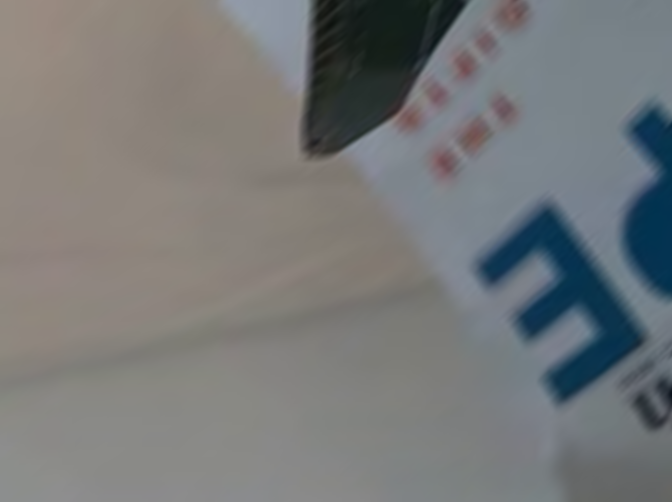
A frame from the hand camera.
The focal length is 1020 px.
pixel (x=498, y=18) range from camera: 26.4 cm
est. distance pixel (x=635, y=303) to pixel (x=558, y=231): 2.5 cm
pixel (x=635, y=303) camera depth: 24.3 cm
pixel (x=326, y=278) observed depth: 89.0 cm
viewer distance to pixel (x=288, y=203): 79.2 cm
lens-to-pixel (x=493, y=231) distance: 26.3 cm
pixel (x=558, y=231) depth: 25.3 cm
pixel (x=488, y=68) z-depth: 26.5 cm
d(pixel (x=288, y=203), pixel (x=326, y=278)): 11.9 cm
